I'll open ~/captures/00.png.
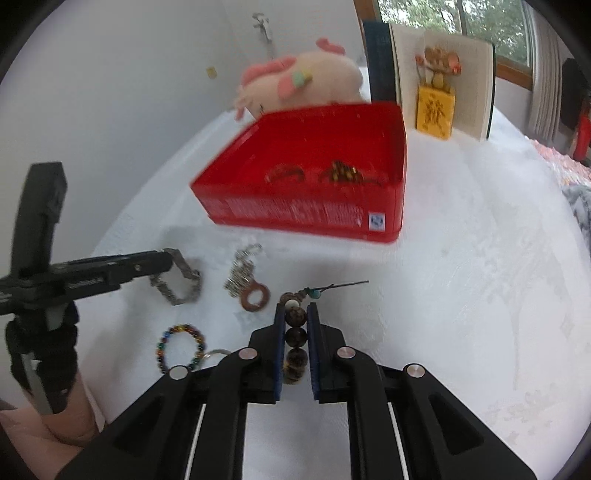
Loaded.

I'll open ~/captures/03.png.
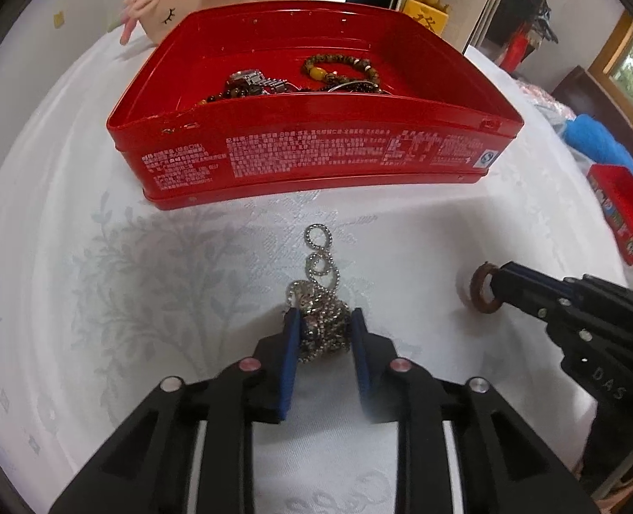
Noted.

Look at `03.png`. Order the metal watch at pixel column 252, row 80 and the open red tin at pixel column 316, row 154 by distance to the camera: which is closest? the open red tin
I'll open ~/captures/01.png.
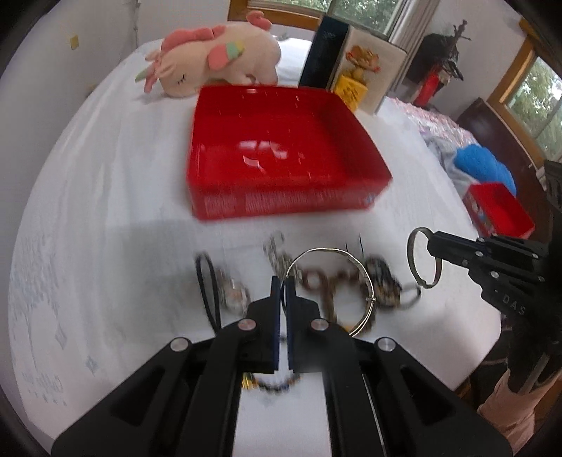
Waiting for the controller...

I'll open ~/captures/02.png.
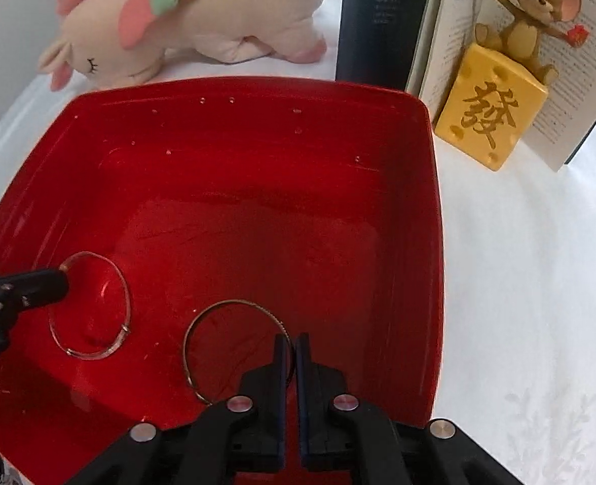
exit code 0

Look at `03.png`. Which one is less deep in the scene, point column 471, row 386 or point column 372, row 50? point column 471, row 386
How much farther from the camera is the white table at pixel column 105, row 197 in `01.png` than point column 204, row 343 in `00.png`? 1.4 inches
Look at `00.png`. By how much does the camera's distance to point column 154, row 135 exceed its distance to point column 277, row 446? 34.2 inches
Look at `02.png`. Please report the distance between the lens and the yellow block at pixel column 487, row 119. 7.4 inches
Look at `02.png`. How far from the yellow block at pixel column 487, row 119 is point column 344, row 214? 5.4 inches
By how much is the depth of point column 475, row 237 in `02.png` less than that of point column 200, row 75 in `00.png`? 35.3 inches
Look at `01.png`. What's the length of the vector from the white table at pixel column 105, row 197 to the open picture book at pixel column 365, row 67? 21.4 inches
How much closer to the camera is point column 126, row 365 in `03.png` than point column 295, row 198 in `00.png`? 4.1 inches
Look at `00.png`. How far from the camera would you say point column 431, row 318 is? 6.1 inches
